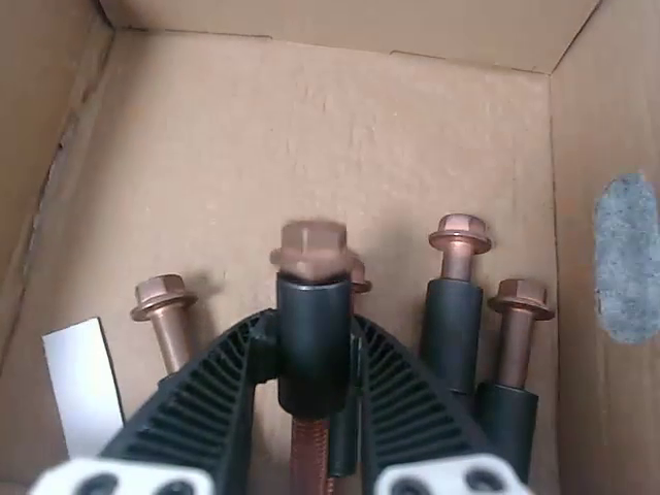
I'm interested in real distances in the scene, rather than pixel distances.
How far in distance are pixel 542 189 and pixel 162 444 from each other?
6.44 inches

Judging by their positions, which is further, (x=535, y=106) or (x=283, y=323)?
(x=535, y=106)

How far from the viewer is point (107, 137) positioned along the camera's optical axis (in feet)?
0.593

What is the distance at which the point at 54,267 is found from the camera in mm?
163

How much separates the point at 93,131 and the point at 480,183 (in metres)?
0.151

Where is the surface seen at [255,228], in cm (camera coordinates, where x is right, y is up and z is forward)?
(-3.2, 0.7, 17.4)

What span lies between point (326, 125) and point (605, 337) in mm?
125

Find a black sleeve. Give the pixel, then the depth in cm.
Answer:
(312, 310), 11.0 cm

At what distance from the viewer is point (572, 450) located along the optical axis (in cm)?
14.6

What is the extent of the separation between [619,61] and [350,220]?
106mm

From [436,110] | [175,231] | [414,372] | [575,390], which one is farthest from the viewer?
[436,110]

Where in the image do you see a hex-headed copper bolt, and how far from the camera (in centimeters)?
(312, 248), 11.0 centimeters

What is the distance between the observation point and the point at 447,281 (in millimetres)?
154

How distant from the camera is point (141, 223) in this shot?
0.562 feet

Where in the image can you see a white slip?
[81, 383]

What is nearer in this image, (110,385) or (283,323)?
(283,323)

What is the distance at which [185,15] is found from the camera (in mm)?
194

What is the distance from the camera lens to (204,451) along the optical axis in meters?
0.081

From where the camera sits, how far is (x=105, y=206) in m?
0.173

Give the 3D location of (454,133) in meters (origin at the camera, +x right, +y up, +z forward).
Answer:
(0.047, 0.047, 0.192)
